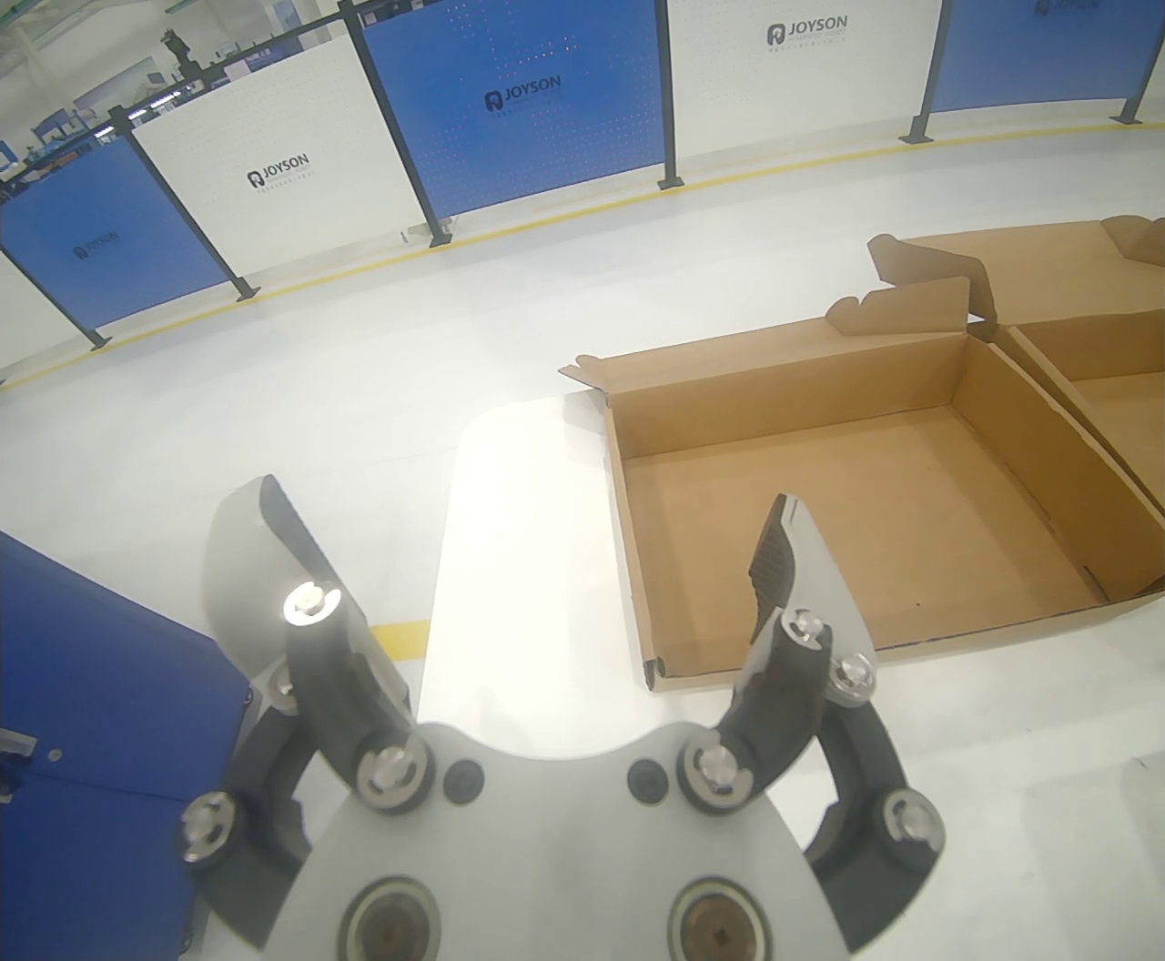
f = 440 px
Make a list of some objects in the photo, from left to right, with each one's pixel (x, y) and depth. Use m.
white partition panel: [295, 157], 2.464 m
blue partition panel: [492, 102], 2.301 m
white partition panel: [745, 72], 2.226 m
open cardboard box: [950, 493], 0.326 m

